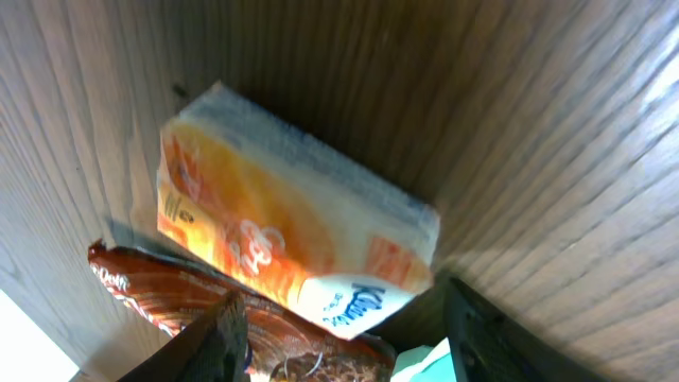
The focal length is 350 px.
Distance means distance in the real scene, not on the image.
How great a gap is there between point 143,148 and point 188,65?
0.157ft

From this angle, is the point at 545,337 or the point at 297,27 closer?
the point at 297,27

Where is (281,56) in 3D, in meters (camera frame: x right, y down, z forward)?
(-0.013, -0.033, 0.084)

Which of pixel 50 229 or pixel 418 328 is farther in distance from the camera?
pixel 50 229

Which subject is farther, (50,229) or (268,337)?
(50,229)

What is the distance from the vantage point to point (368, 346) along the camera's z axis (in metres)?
0.14

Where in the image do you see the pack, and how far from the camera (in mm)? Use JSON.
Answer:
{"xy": [286, 222], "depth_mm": 81}

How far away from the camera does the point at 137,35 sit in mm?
96

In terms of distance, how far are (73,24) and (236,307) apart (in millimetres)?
97

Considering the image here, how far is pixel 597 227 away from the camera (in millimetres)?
79

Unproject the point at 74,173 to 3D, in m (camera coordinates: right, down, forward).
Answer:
(-0.125, -0.008, 0.163)

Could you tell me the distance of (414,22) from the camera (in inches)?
2.68

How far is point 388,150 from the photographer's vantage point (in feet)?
0.29

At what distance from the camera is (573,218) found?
3.13 inches

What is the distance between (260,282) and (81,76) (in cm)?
9.5

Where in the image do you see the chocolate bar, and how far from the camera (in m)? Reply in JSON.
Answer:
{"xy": [191, 287], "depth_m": 0.168}

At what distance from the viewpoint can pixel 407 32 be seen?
7.0 cm

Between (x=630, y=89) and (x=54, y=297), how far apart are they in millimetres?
476

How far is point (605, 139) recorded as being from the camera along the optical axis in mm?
67
